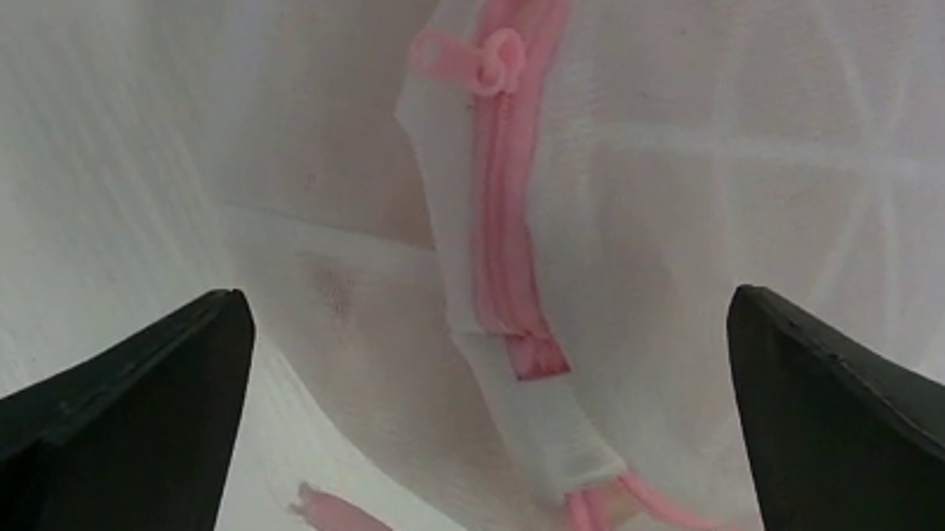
The fingertips would come level with the laundry bag at x=511, y=175 after a forward move of 20 mm.
The lateral offset of the laundry bag at x=511, y=175 from the gripper fingertips is 4 mm to the right.
